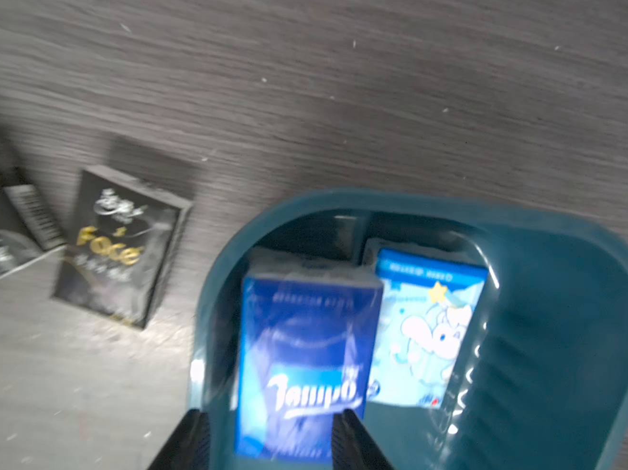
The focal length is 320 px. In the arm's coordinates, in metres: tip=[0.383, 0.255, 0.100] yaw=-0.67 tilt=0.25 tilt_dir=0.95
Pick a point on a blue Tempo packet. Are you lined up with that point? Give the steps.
Blue Tempo packet: pixel (307, 349)
Going straight down, the gripper lands at: (281, 370)
Gap right in the image ≈ 0.009 m
Gap up in the image ≈ 0.008 m
Image right, in the arm's axes = (cos(yaw), sin(yaw)) = (cos(-0.67), sin(-0.67)) = (0.784, -0.621)
Image up, in the arm's axes = (-sin(yaw), cos(yaw)) = (0.621, 0.784)
Move = gap right × image right + gap up × image up = 0.009 × (0.784, -0.621) + 0.008 × (0.621, 0.784) = (0.012, 0.001) m
New position = tip + move = (0.383, 0.255) + (0.012, 0.001) = (0.395, 0.256) m
Distance to move = √(0.012² + 0.001²) = 0.012 m
Lined up (within 0.02 m)? 0.012 < 0.02, so yes
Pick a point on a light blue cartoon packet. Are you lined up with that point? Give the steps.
Light blue cartoon packet: pixel (425, 329)
Going straight down, the gripper lands at: (281, 370)
Gap right in the image ≈ 0.066 m
Gap up in the image ≈ 0.002 m
Image right, in the arm's axes = (cos(yaw), sin(yaw)) = (cos(-0.67), sin(-0.67)) = (0.784, -0.621)
Image up, in the arm's axes = (-sin(yaw), cos(yaw)) = (0.621, 0.784)
Move = gap right × image right + gap up × image up = 0.066 × (0.784, -0.621) + 0.002 × (0.621, 0.784) = (0.053, -0.039) m
New position = tip + move = (0.383, 0.255) + (0.053, -0.039) = (0.436, 0.216) m
Distance to move = √(0.053² + (-0.039)²) = 0.066 m
Lined up (within 0.02 m)? 0.066 ≥ 0.02, so no
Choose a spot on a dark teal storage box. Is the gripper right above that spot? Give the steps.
Dark teal storage box: pixel (579, 349)
Going straight down, the gripper lands at: (281, 370)
Gap right in the image ≈ 0.124 m
Gap up in the image ≈ 0.001 m
Image right, in the arm's axes = (cos(yaw), sin(yaw)) = (cos(-0.67), sin(-0.67)) = (0.784, -0.621)
Image up, in the arm's axes = (-sin(yaw), cos(yaw)) = (0.621, 0.784)
Move = gap right × image right + gap up × image up = 0.124 × (0.784, -0.621) + 0.001 × (0.621, 0.784) = (0.098, -0.076) m
New position = tip + move = (0.383, 0.255) + (0.098, -0.076) = (0.481, 0.179) m
Distance to move = √(0.098² + (-0.076)²) = 0.124 m
Lined up (within 0.02 m)? 0.124 ≥ 0.02, so no
